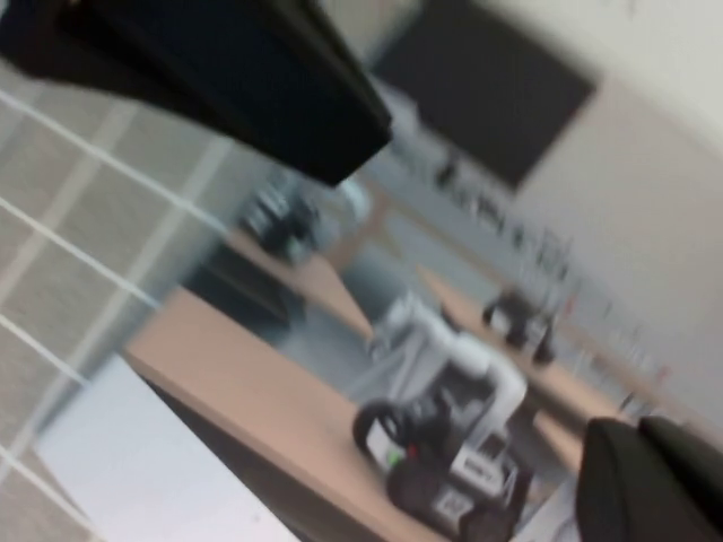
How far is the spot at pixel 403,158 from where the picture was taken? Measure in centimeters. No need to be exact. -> Seen from the camera, the spot at pixel 403,158 lies at a depth of 30 cm.
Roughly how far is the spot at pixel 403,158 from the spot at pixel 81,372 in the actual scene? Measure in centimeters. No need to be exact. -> The estimated distance from the spot at pixel 81,372 to the spot at pixel 403,158 is 17 cm.
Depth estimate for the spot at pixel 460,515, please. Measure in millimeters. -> The z-distance from the camera to the spot at pixel 460,515 is 255 mm.
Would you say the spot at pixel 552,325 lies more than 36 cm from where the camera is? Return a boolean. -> False
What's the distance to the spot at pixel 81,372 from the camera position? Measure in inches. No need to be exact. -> The camera is separated from the spot at pixel 81,372 by 12 in.
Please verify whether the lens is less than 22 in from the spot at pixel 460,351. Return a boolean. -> True
